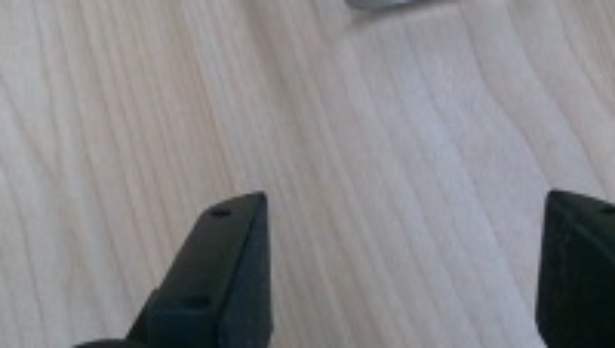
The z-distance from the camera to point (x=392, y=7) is 0.175 metres.
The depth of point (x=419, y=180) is 0.168 metres.
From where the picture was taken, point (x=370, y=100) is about 0.170 metres away.
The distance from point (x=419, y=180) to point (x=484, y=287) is 0.032 metres.
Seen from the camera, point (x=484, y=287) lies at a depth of 0.166 metres.
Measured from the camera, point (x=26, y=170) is 0.156 metres away.
